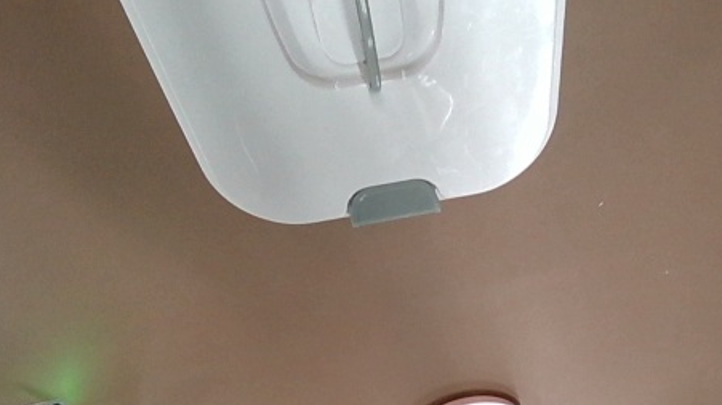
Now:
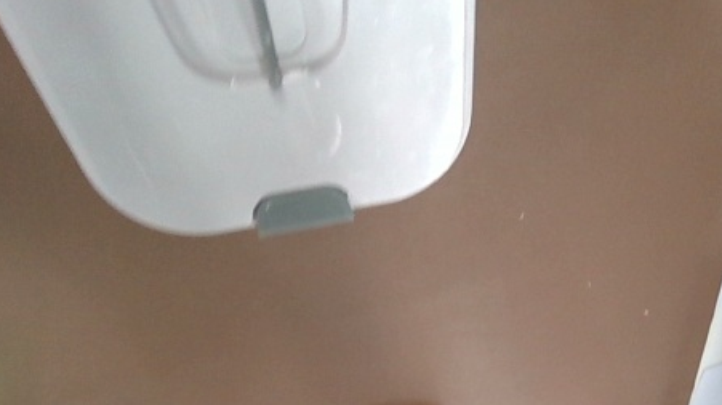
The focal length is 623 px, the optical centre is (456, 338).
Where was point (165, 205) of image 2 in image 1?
[270, 198]
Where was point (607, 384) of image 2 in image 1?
[681, 372]
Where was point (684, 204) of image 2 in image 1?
out of view
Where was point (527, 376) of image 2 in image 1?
[599, 362]
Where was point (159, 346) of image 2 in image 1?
[252, 323]
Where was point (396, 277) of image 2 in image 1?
[474, 262]
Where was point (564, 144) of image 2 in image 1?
[647, 133]
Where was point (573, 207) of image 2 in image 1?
[654, 195]
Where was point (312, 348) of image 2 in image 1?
[392, 328]
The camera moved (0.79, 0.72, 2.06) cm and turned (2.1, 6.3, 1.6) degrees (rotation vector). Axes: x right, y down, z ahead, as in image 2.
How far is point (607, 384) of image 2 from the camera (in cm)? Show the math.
Same point in image 1: (681, 372)
Lens distortion: small
Without the rotation = (681, 372) rotated by (-2.1, -6.3, -1.6) degrees = (608, 388)
Disparity in y = 388 - 384 = 4 px, too small to triangulate
Depth by eye: about 99.6 cm
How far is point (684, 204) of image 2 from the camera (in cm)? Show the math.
Same point in image 1: out of view, so can't triangulate
Depth by eye: about 73.2 cm
